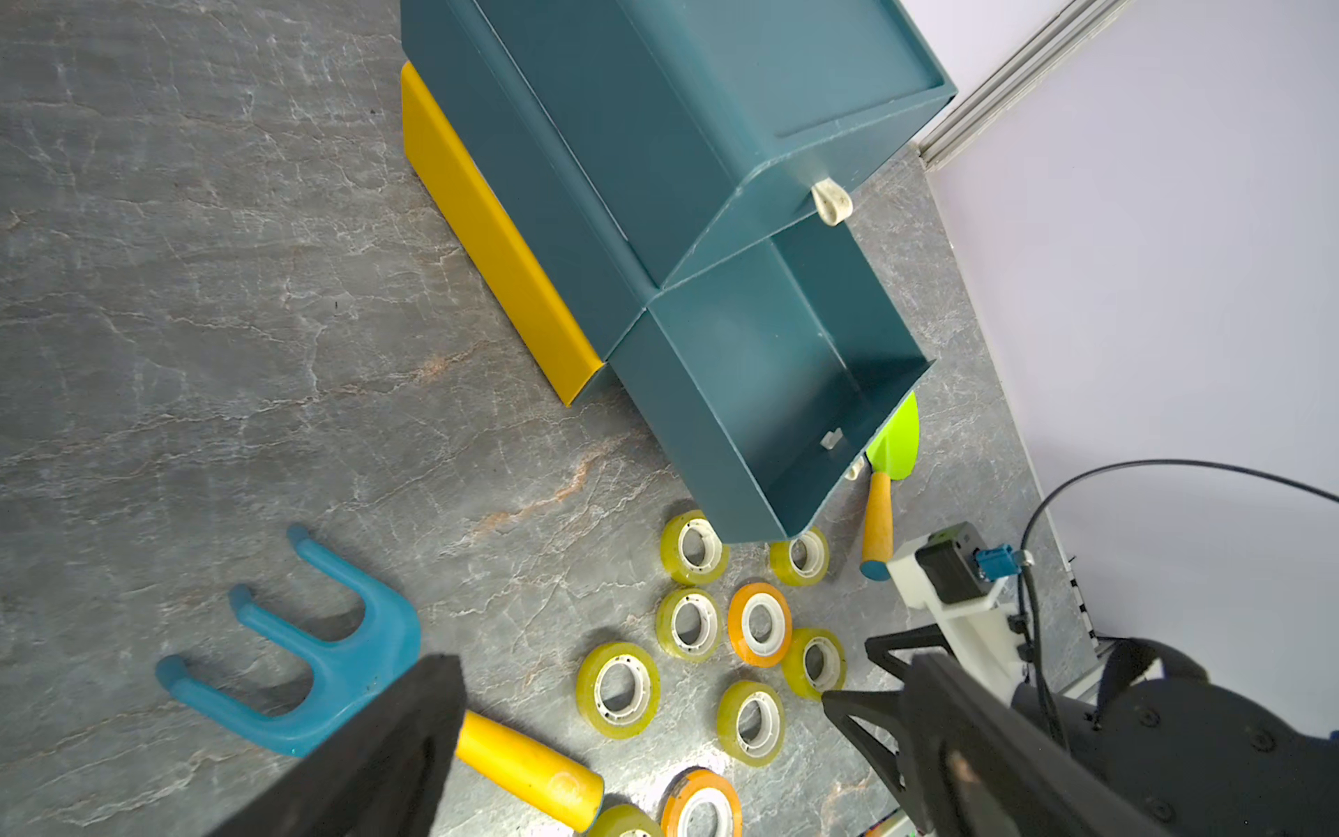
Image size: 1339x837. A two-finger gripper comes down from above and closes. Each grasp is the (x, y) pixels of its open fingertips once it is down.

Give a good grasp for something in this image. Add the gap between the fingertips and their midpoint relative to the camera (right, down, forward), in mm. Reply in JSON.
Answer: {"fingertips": [[231, 752], [388, 565]], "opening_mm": 89, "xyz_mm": [-177, 110, 232]}

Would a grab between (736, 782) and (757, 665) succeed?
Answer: Yes

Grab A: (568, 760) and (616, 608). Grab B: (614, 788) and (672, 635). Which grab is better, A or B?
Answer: A

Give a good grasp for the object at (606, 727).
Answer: [[591, 753], [635, 627]]

